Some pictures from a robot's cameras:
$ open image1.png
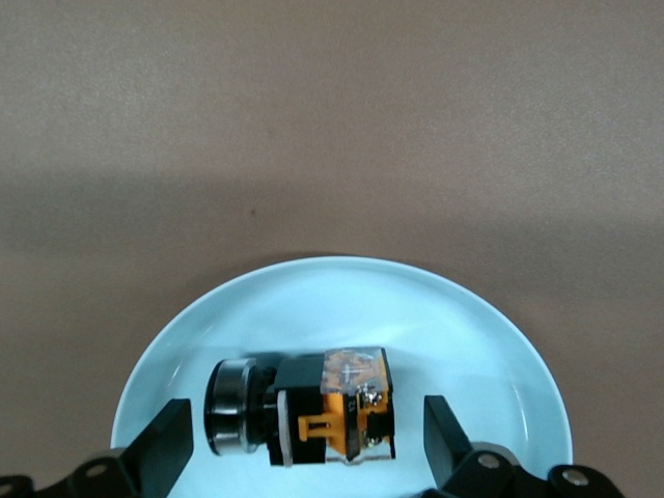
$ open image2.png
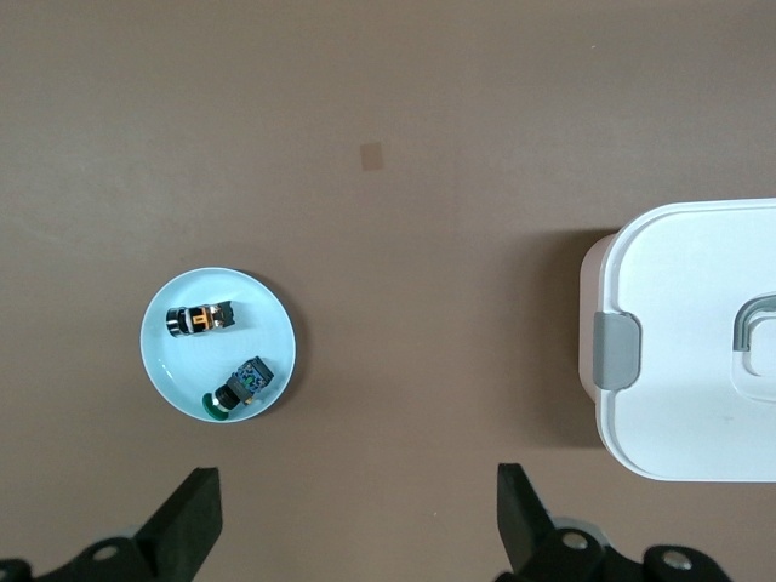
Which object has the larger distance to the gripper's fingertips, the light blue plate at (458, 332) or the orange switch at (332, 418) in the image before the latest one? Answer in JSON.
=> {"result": "light blue plate"}
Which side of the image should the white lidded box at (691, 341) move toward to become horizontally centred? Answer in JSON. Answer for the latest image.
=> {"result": "left"}
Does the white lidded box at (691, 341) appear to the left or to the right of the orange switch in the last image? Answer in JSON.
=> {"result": "right"}
